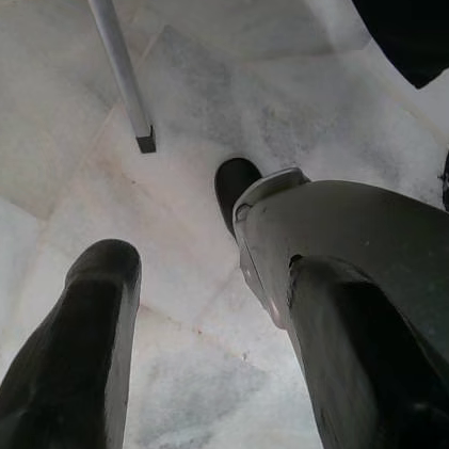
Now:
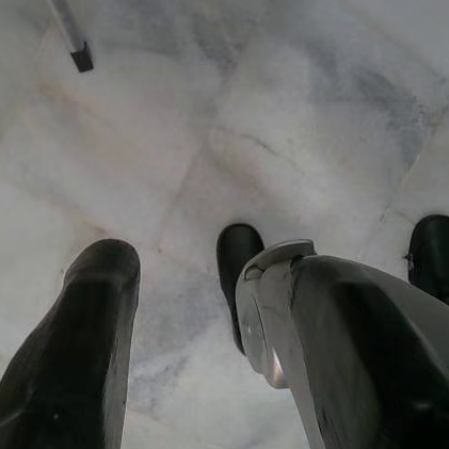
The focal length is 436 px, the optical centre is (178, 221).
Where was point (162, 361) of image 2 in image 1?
[189, 434]
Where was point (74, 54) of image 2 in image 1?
[139, 137]
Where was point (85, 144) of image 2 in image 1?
[139, 223]
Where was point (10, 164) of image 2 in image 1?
[62, 233]
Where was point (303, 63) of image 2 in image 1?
[366, 172]
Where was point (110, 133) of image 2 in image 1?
[165, 216]
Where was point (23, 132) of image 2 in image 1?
[79, 204]
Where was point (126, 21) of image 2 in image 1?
[194, 109]
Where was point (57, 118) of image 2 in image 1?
[113, 195]
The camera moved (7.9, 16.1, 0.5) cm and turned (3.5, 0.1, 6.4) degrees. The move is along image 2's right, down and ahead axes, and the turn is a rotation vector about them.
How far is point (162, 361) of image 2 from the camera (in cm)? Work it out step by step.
In image 1: (189, 434)
Lens distortion: small
Corrected for the turn = (189, 434) rotated by (-3.5, -0.1, -6.4) degrees = (215, 465)
Shift in y = 465 - 361 = 104 px
Pixels from centre = 465 - 221 = 244 px
Depth = (focal length · move down - pixels from centre · move ahead) / shift = (436 · 16.1 - 244 · 0.5) / 104 = (7019.6 - 122) / 104 = 6897.6 / 104 = 66.3 cm
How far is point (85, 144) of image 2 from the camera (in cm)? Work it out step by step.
In image 1: (139, 223)
Lens distortion: small
Corrected for the turn = (139, 223) rotated by (-3.5, -0.1, -6.4) degrees = (140, 254)
Shift in y = 254 - 144 = 110 px
Pixels from centre = 254 - 221 = 33 px
Depth = (focal length · move down - pixels from centre · move ahead) / shift = (436 · 16.1 - 33 · 0.5) / 110 = (7019.6 - 16.5) / 110 = 7003.1 / 110 = 63.7 cm
